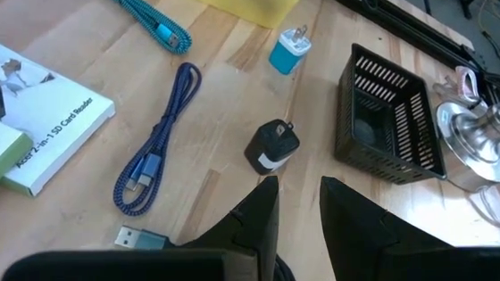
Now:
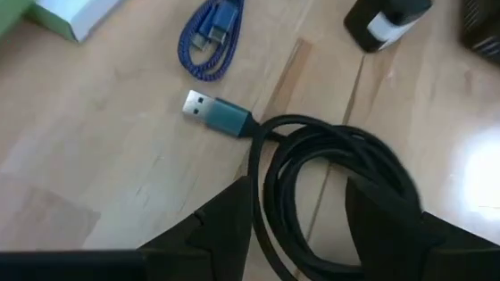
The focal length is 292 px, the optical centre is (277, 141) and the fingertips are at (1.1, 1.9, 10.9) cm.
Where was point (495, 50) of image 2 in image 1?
[355, 163]
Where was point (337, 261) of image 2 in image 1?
out of view
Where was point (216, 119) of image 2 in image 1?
[142, 245]
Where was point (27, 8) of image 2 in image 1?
out of view
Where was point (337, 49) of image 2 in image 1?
[238, 174]
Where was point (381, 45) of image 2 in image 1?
[271, 170]
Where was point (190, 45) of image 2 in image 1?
[124, 188]
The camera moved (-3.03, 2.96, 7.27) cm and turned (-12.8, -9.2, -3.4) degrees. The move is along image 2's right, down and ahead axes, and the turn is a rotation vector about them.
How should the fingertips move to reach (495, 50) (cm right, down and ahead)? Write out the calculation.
Same point in image 1: (355, 163)
Lens distortion: small
With the camera's turn undone = (355, 163) rotated by (12.8, 9.2, 3.4) degrees = (409, 103)
Shift in x = 409 - 495 = -86 px
Pixels from centre = 409 - 277 = 132 px
Depth = (focal length · move right - pixels from centre · move ahead) / shift = (292 · (-3.03) - 132 · 7.27) / (-86) = (-884.76 - 959.64) / (-86) = -1844.4 / (-86) = 21.4 cm
Right of the camera ≈ 16.3 cm
Down from the camera ≈ -6.8 cm
From the fingertips = (right, down, depth) - fingertips = (16.3, -6.8, 21.4) - (1.1, 1.9, 10.9) = (15.2, -8.7, 10.5) cm
If I closed now, would that point be between the fingertips? no
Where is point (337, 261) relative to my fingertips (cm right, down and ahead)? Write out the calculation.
Same point in image 1: out of view, so can't triangulate
Depth ≈ 14.2 cm
Right of the camera = (x - centre x) · depth / focal length = (337 - 277) · 14.2 / 292 = 2.9 cm
Down from the camera = (y - centre y) · depth / focal length = (261 - 141) · 14.2 / 292 = 5.8 cm
From the fingertips = (right, down, depth) - fingertips = (2.9, 5.8, 14.2) - (1.1, 1.9, 10.9) = (1.8, 3.9, 3.3) cm
If I closed now, would that point be between the fingertips? no
